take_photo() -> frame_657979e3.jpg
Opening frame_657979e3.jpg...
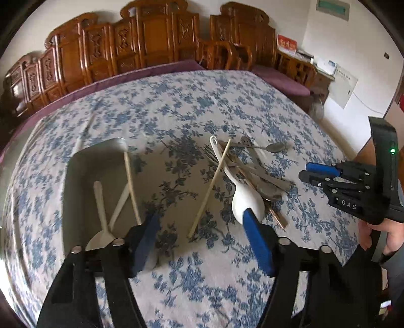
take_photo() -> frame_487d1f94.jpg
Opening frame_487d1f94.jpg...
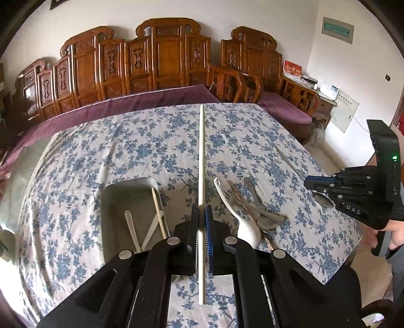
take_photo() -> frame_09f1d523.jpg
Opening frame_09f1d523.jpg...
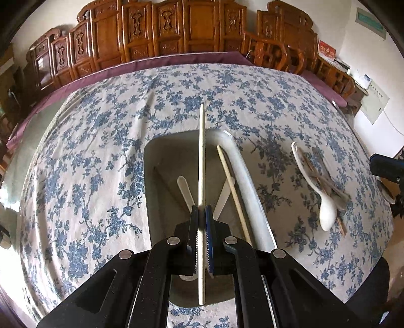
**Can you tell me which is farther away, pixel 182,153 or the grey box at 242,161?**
pixel 182,153

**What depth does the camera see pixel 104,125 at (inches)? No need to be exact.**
12 inches

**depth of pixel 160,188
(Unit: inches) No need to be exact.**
9 inches

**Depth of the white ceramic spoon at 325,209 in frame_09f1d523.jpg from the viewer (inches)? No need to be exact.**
7 inches

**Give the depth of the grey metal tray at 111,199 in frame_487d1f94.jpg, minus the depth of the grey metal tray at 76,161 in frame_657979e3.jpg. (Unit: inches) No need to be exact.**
3 inches

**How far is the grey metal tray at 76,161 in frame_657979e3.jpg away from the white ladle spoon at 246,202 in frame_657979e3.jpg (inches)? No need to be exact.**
12 inches

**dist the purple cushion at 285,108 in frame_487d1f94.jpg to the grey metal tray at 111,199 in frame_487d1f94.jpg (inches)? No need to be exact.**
49 inches

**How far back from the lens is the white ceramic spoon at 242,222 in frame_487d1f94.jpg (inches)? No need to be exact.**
11 inches

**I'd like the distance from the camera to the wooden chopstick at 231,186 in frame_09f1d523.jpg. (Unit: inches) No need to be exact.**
8 inches

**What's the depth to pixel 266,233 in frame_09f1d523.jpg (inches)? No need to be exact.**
6 inches

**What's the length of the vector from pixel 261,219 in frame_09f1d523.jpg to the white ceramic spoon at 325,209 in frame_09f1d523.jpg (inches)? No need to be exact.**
5 inches

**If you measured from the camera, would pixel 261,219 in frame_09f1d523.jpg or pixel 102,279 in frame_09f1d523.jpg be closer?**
pixel 102,279 in frame_09f1d523.jpg

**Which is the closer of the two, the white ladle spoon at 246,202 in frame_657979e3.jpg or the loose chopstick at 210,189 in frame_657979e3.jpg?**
the white ladle spoon

